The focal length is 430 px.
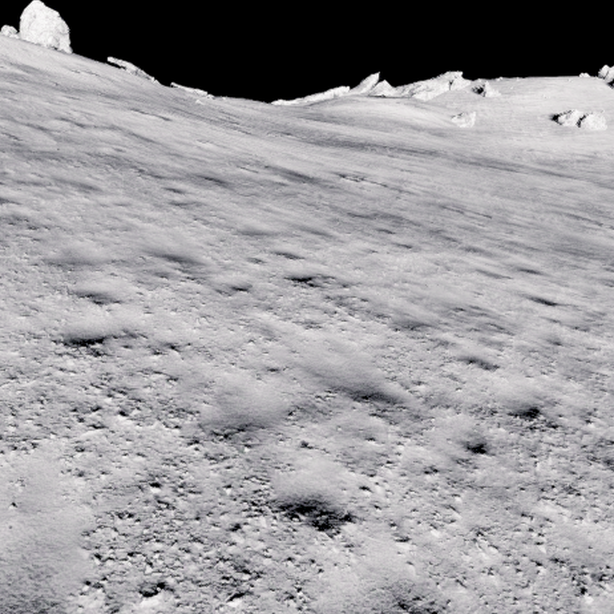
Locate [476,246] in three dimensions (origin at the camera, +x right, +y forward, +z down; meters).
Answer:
(4.87, 12.61, -1.81)

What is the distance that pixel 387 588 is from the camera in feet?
11.6

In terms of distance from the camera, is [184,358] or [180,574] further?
[184,358]

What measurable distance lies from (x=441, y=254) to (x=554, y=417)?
19.3ft

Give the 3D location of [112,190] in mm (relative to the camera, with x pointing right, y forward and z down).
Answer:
(-4762, 9847, -2855)

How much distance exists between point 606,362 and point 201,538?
7695 millimetres

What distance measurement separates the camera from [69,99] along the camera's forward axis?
19.3 meters

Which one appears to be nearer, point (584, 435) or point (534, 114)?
point (584, 435)

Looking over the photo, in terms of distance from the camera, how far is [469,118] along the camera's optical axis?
68.0m

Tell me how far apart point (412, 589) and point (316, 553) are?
2.53ft

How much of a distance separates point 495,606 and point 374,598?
988mm

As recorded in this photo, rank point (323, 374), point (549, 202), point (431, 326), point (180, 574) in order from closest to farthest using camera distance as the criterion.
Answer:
point (180, 574) → point (323, 374) → point (431, 326) → point (549, 202)

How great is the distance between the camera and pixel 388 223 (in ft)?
41.6

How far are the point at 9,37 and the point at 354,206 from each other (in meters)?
30.9

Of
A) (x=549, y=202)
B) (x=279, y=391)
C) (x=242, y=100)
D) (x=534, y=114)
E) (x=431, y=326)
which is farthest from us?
(x=534, y=114)

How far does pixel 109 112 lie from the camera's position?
18648mm

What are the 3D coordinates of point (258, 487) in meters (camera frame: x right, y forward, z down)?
(-0.46, 4.01, 1.62)

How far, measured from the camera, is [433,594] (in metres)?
3.59

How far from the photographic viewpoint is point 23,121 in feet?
44.0

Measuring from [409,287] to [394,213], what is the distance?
18.4ft

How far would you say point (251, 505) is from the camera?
3833 millimetres

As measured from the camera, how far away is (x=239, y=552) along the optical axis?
346 centimetres
